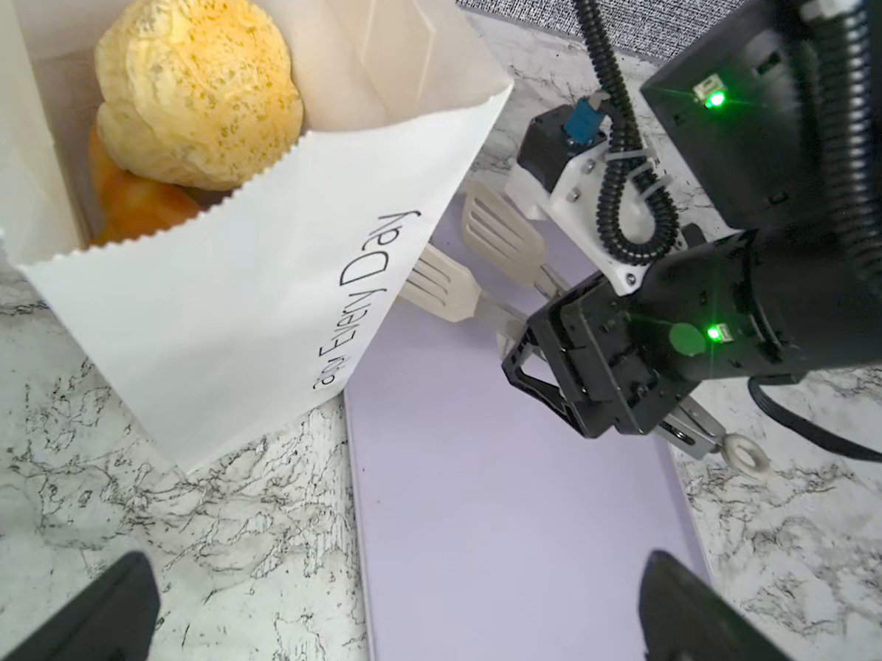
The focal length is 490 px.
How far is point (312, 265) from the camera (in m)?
0.149
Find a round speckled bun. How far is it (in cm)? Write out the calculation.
Position in the image: (202, 109)
Edge pixels: (102, 89), (292, 82)
Span in the image = sqrt((292 - 102)^2 + (89 - 82)^2) = 190 px
Actual span ≈ 8.0 cm
Distance from the camera = focal length * actual span / span in the image = 490 * 8.0 / 190 = 20.6 cm
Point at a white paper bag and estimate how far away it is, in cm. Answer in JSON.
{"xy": [226, 315], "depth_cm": 13.4}
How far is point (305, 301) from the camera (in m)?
0.171
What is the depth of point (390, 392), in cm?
36.5
